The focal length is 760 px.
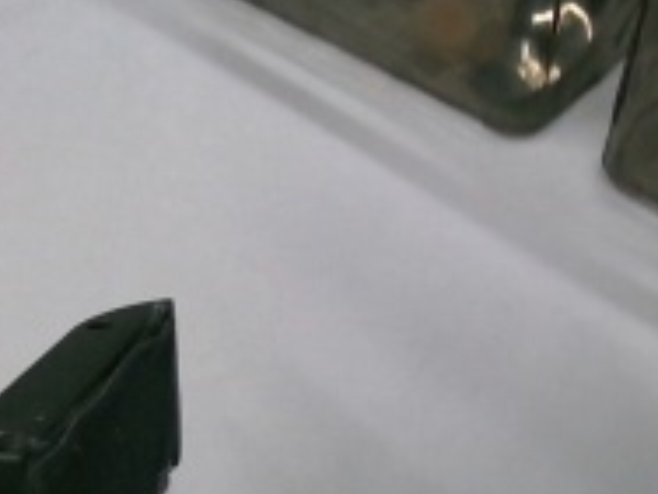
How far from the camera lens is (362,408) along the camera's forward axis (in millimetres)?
161

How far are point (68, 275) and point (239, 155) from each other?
2.23 inches

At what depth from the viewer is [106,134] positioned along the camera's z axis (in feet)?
0.76

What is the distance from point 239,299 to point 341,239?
3.0cm

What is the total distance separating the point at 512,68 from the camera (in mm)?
197

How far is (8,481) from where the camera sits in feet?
0.20

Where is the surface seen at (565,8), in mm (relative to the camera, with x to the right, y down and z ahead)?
(58, -59, 187)

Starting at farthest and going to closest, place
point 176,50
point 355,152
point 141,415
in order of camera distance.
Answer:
point 176,50, point 355,152, point 141,415

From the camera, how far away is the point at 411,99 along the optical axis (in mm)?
226

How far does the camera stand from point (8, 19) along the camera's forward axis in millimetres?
281

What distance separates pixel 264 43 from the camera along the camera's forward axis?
0.829 ft

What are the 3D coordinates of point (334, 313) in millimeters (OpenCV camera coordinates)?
(2, 16, 179)

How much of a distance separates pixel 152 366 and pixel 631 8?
184mm

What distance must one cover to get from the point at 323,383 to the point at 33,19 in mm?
188

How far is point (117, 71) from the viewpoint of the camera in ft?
0.83

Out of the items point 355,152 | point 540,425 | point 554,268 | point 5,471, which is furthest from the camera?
point 355,152

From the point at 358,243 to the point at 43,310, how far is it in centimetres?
7.9

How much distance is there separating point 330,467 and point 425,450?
20 mm

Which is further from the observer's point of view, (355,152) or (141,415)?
(355,152)

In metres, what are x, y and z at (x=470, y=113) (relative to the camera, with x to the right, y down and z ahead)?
(0.041, -0.038, 0.219)

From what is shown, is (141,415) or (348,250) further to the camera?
(348,250)

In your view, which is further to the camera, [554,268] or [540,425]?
[554,268]

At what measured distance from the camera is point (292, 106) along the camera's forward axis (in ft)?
0.76
